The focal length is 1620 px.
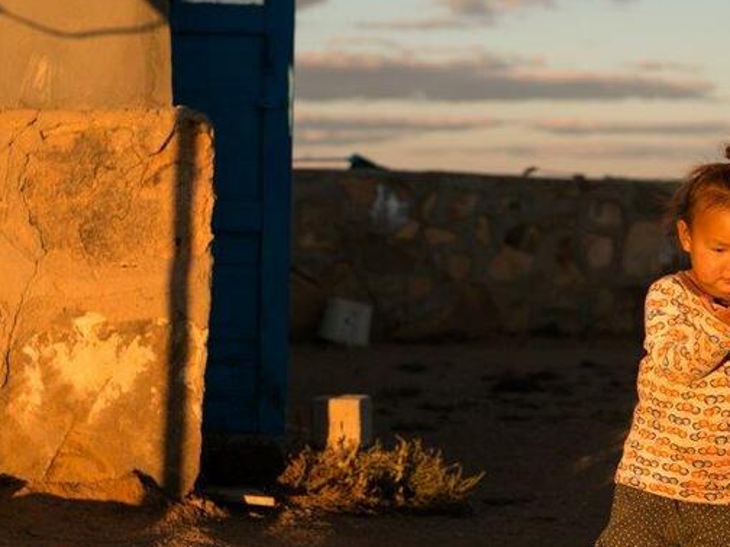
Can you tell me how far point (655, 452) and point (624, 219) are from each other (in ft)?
33.1

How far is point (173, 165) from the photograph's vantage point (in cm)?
580

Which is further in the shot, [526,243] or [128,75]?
[526,243]

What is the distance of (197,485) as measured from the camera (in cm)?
641

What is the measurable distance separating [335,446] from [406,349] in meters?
6.06

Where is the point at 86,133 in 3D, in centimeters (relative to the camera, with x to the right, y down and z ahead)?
(-99, -50, 582)

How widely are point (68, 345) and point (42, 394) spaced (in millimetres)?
197

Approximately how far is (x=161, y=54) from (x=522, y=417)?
4.06 meters

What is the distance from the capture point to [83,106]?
6241 millimetres

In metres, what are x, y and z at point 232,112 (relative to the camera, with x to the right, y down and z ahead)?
(-0.64, -0.78, 7.88)

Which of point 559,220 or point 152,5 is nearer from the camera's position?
point 152,5

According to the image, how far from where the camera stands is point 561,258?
13835 mm

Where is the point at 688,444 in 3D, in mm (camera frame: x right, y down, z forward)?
(811, 430, 4019)

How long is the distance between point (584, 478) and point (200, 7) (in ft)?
9.58

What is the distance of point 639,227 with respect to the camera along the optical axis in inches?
550

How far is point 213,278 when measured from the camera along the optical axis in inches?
310

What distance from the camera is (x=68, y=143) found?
581cm

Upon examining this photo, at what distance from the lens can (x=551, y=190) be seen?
13925 mm

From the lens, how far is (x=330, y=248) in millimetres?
13281

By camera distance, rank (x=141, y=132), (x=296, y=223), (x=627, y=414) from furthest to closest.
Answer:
(x=296, y=223) → (x=627, y=414) → (x=141, y=132)

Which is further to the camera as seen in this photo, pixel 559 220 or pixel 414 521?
pixel 559 220

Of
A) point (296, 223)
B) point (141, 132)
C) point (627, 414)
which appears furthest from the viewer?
point (296, 223)

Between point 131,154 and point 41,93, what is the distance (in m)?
0.62
